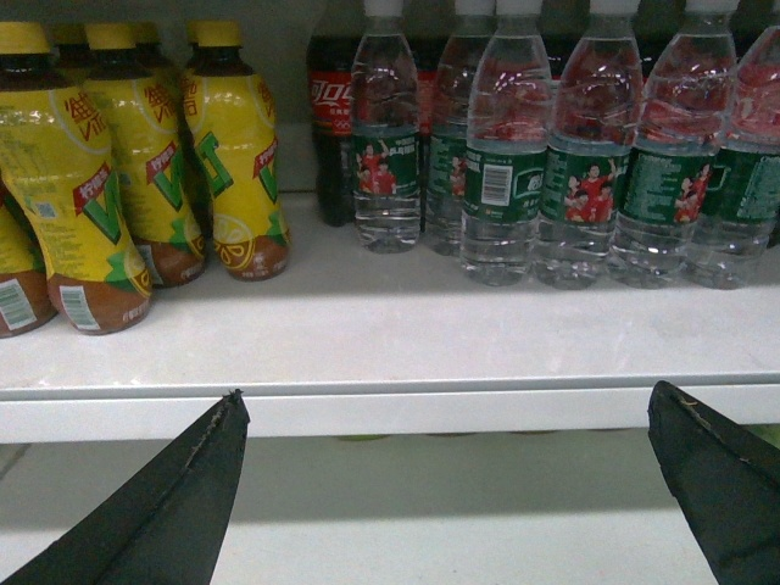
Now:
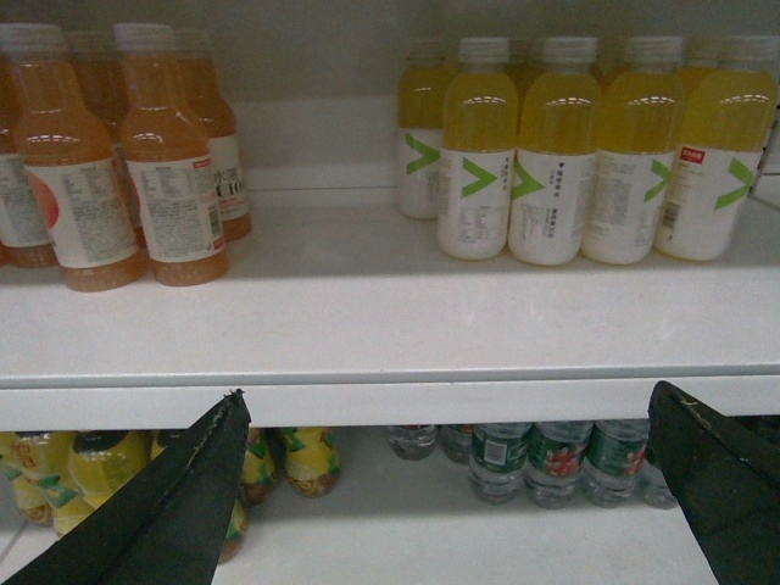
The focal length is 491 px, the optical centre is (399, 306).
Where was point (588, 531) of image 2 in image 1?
[624, 308]
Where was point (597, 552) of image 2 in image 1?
[639, 325]
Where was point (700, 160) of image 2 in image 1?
out of view
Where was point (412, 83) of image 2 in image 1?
out of view
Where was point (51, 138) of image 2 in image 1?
out of view
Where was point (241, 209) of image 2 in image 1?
out of view
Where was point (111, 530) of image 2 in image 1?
on the gripper
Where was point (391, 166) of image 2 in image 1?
out of view
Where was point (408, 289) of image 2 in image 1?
out of view
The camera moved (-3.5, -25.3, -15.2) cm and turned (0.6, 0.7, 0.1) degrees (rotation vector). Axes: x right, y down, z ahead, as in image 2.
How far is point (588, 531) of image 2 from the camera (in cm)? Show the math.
In image 1: (624, 308)
Lens distortion: small
Without the rotation = (624, 308) rotated by (-0.6, -0.7, -0.1) degrees = (617, 313)
Parallax in y = 313 - 531 = -218 px
Pixels from centre = 313 - 306 = 7 px
Depth = (focal length * move down - pixels from centre * move ahead) / parallax = (491 * (-25.3) - 7 * (-15.2)) / (-218) = (-12422.3 - (-106.4)) / (-218) = -12315.9 / (-218) = 56.5 cm
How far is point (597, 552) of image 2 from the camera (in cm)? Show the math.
In image 1: (639, 325)
Lens distortion: small
Without the rotation = (639, 325) rotated by (-0.6, -0.7, -0.1) degrees = (632, 330)
Parallax in y = 330 - 552 = -222 px
Pixels from centre = 330 - 306 = 24 px
Depth = (focal length * move down - pixels from centre * move ahead) / parallax = (491 * (-25.3) - 24 * (-15.2)) / (-222) = (-12422.3 - (-364.8)) / (-222) = -12057.5 / (-222) = 54.3 cm
